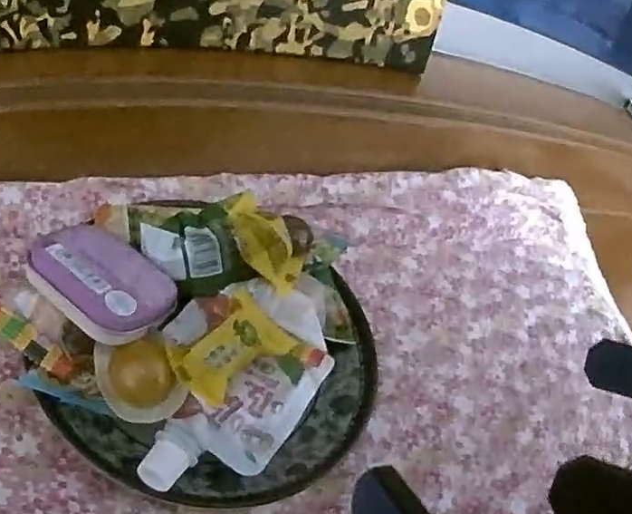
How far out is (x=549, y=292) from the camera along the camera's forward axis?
1.363ft

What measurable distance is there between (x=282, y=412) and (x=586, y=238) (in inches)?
15.09

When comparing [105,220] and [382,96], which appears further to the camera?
[382,96]

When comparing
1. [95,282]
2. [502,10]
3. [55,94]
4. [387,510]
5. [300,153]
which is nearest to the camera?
[387,510]

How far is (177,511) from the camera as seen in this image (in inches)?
8.06

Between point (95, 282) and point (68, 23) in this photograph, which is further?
point (68, 23)

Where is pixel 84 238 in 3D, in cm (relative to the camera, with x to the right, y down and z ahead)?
(-9.8, -0.9, 22.1)

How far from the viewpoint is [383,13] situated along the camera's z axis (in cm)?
35.9

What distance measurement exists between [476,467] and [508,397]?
0.061 m

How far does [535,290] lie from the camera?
0.411m

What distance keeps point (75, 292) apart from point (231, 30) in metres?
0.202

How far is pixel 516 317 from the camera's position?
1.249ft

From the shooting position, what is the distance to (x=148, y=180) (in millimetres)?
309

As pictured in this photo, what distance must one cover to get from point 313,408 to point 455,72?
1.044 ft

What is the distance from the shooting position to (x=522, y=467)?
29.0 cm

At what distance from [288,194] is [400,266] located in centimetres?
8.8

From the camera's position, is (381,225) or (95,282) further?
(381,225)

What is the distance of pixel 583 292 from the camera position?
0.434 metres

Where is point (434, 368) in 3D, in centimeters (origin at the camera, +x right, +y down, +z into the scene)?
(7.2, 6.2, 31.7)

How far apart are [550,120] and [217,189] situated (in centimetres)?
33.5

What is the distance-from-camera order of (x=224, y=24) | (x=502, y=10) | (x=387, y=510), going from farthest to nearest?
(x=502, y=10), (x=224, y=24), (x=387, y=510)

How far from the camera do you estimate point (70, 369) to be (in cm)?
20.4

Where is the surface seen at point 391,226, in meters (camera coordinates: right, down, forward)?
(0.052, -0.021, 0.373)
